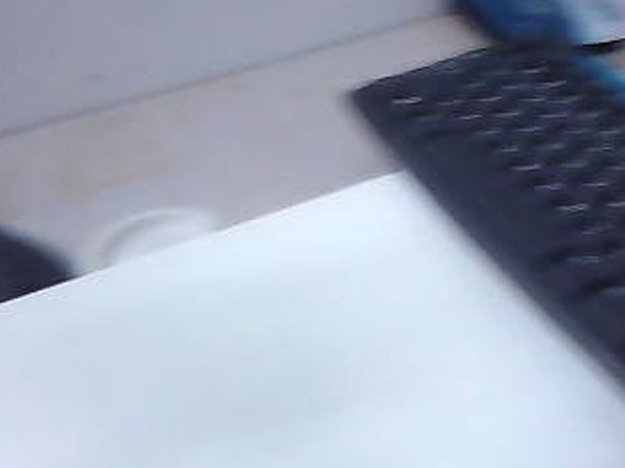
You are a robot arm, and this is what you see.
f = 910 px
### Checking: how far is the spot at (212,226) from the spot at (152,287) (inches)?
4.5in

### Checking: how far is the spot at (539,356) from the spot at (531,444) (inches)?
1.8in

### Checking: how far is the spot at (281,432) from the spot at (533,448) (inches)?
3.9in

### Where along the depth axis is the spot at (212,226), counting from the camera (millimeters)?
558mm

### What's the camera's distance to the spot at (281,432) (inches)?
14.5in

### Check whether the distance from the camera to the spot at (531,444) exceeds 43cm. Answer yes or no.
no

